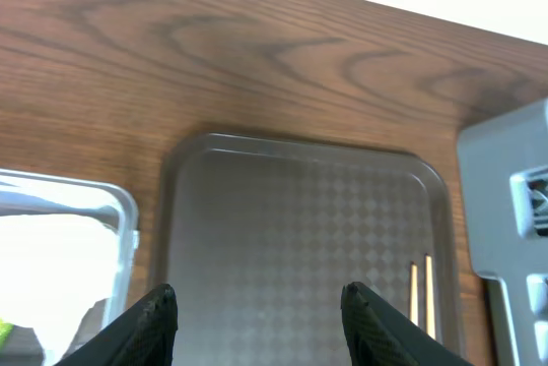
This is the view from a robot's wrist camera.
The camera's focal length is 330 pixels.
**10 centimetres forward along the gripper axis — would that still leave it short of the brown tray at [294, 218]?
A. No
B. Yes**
B. Yes

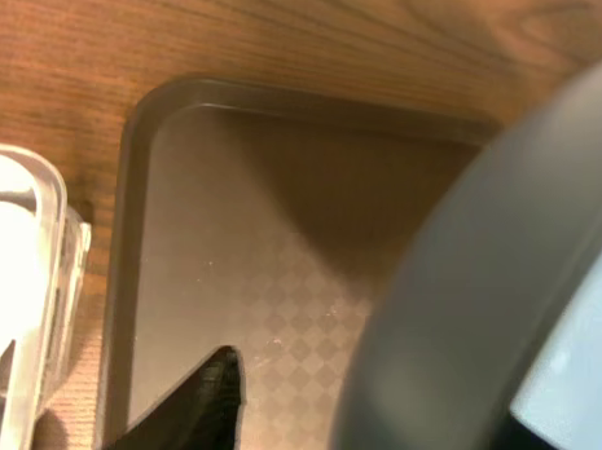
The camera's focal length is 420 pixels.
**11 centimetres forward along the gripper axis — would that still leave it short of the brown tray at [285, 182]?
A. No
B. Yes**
B. Yes

